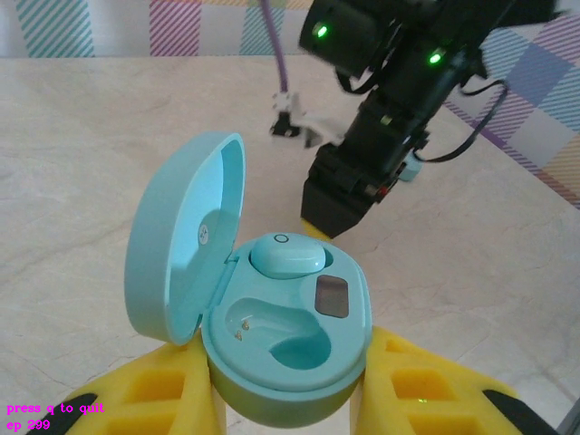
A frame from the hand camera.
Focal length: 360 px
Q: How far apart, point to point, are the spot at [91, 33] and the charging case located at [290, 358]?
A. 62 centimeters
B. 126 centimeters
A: A
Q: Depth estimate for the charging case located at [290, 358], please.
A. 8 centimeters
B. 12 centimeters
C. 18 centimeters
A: A
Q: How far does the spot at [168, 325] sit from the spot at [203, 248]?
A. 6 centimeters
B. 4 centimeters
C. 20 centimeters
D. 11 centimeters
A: B
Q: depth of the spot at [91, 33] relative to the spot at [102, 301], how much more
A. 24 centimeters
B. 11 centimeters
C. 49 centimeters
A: A
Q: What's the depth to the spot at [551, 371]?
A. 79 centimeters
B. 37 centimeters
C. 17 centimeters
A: B
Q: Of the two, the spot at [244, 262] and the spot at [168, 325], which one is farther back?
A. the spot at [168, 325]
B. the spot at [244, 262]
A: B
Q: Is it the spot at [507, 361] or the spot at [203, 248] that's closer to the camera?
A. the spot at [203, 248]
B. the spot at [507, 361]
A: A
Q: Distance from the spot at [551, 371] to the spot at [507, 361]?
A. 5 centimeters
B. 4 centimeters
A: A
